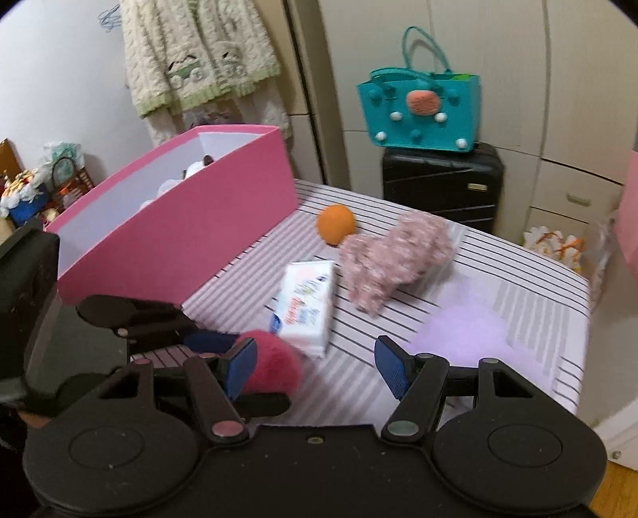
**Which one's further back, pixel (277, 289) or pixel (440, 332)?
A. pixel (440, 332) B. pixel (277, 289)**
B

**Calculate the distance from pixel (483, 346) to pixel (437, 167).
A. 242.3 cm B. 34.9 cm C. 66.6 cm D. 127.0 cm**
C

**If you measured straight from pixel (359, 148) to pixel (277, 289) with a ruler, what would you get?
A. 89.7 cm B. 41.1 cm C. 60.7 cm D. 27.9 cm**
A

